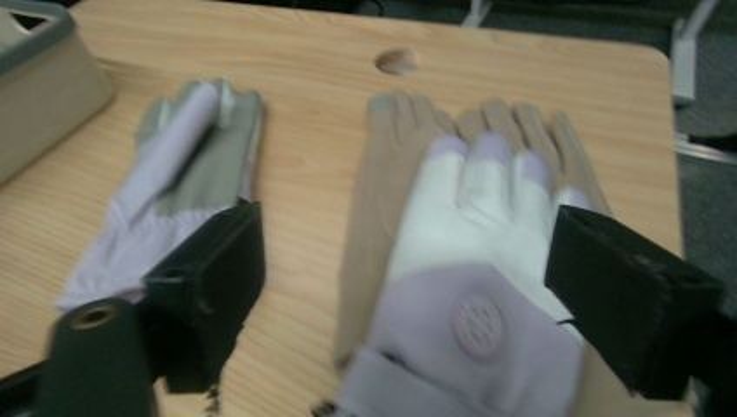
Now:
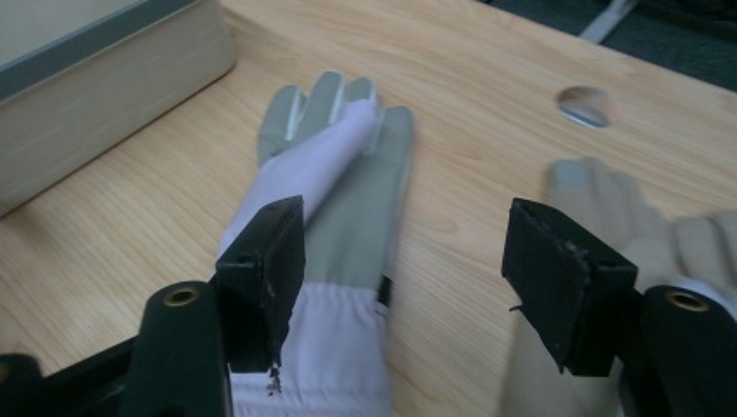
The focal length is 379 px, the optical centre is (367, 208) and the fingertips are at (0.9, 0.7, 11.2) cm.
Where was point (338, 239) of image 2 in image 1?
[200, 184]
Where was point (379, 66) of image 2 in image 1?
[237, 71]
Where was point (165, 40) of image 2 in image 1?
[40, 80]
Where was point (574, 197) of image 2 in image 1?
[384, 118]
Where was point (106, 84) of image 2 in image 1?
out of view
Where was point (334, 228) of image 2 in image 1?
[197, 178]
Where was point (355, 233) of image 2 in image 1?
[214, 177]
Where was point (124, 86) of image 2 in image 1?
[8, 122]
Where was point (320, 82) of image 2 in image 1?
[183, 88]
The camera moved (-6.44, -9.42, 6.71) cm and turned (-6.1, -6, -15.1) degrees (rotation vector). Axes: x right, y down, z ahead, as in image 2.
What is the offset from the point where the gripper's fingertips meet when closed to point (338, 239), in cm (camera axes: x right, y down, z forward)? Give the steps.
In image 1: (200, 184)
Lens distortion: small
Corrected for the turn = (200, 184) rotated by (6.1, 6, 15.1) degrees = (259, 108)
Disparity in y = 108 - 239 = -131 px
Pixels from centre = 108 - 208 = -100 px
Depth = (focal length * move down - pixels from centre * move ahead) / disparity = (379 * (-9.42) - (-100) * 6.71) / (-131) = (-3570.18 - (-671)) / (-131) = -2899.18 / (-131) = 22.1 cm
Right of the camera = (x - centre x) * depth / focal length = (338 - 367) * 22.1 / 379 = -1.7 cm
Down from the camera = (y - centre y) * depth / focal length = (239 - 208) * 22.1 / 379 = 1.8 cm
Offset = (right, down, depth) - fingertips = (-1.7, 1.8, 22.1) - (0.9, 0.7, 11.2) = (-2.6, 1.1, 10.9) cm
Is that point where the fingertips would close? no
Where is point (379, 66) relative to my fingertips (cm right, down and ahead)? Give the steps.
In image 1: (237, 71)
Lens distortion: small
Corrected for the turn = (237, 71) rotated by (6.1, 6, 15.1) degrees = (320, 3)
Disparity in y = 3 - 66 = -63 px
Pixels from centre = 3 - 208 = -205 px
Depth = (focal length * move down - pixels from centre * move ahead) / disparity = (379 * (-9.42) - (-205) * 6.71) / (-63) = (-3570.18 - (-1375.55)) / (-63) = -2194.63 / (-63) = 34.8 cm
Right of the camera = (x - centre x) * depth / focal length = (379 - 367) * 34.8 / 379 = 1.1 cm
Down from the camera = (y - centre y) * depth / focal length = (66 - 208) * 34.8 / 379 = -13.0 cm
Offset = (right, down, depth) - fingertips = (1.1, -13.0, 34.8) - (0.9, 0.7, 11.2) = (0.2, -13.7, 23.6) cm
Is that point where the fingertips would close? no
